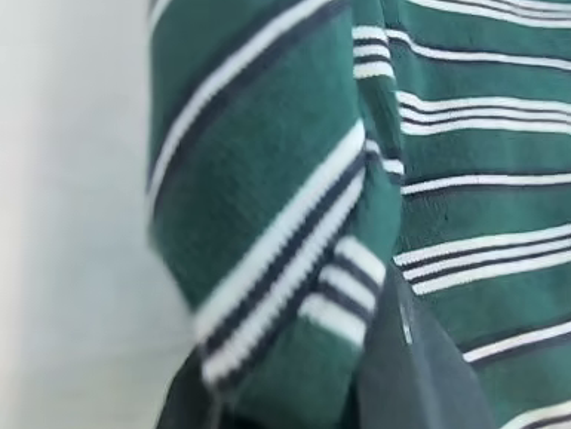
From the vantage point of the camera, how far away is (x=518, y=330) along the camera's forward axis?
10.7 cm

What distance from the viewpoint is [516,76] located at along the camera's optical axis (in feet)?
0.452

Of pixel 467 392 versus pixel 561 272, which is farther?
pixel 561 272

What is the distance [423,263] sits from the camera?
0.104 meters

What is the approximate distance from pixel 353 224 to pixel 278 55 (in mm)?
25

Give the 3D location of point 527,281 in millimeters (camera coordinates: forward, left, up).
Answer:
(112, -62, -17)

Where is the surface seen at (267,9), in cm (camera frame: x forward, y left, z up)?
(6.4, 0.2, 2.9)

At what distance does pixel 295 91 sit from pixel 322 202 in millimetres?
15

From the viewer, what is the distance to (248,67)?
0.204 ft

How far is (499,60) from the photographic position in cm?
13.9

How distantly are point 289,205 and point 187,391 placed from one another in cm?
2.8

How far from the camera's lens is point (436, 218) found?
10.8 centimetres

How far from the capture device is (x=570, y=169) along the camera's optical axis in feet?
0.420

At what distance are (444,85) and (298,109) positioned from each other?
0.082 metres

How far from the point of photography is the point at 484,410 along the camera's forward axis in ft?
0.182

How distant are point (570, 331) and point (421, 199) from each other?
5.3 cm

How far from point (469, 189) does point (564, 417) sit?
2.44 inches

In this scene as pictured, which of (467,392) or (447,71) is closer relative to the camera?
(467,392)

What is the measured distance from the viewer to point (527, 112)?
13.2 centimetres

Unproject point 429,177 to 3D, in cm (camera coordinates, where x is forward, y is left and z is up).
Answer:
(11.0, -3.6, 0.9)
